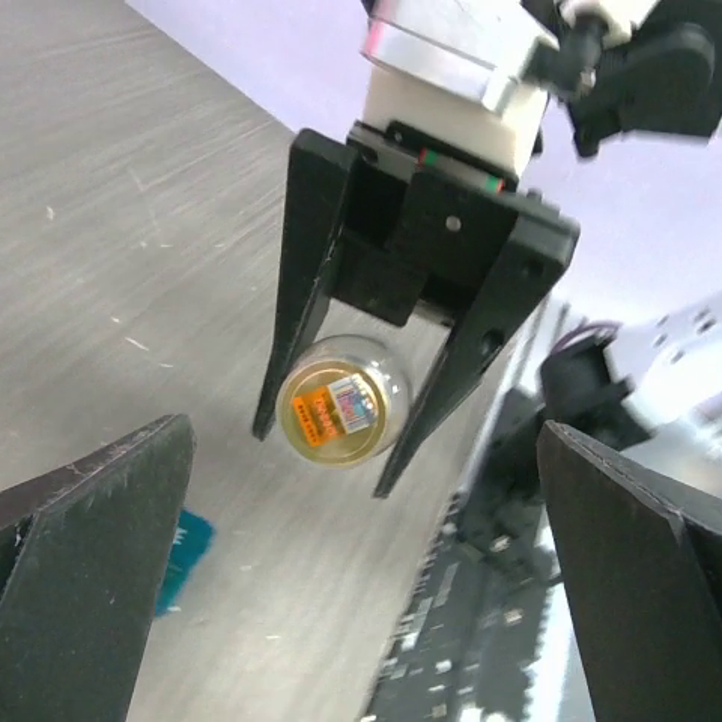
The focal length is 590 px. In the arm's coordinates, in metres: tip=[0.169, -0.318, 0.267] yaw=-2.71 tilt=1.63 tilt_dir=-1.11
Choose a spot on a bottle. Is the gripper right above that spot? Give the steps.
Bottle: pixel (346, 391)
Going straight down, the gripper lands at: (147, 681)
Offset right in the image ≈ 0.007 m
Offset up in the image ≈ 0.035 m
Image right, in the arm's axes = (cos(yaw), sin(yaw)) = (cos(-2.71), sin(-2.71)) = (-0.908, -0.418)
Image up, in the arm's axes = (-sin(yaw), cos(yaw)) = (0.418, -0.908)
Move = offset right * image right + offset up * image up = 0.007 * (-0.908, -0.418) + 0.035 * (0.418, -0.908) = (0.008, -0.035) m
Target = tip + move = (0.169, -0.318) + (0.008, -0.035) = (0.177, -0.353) m
Length of the move = sqrt(0.008^2 + (-0.035)^2) = 0.036 m
Lined up (within 0.02 m)? 0.036 >= 0.02, so no
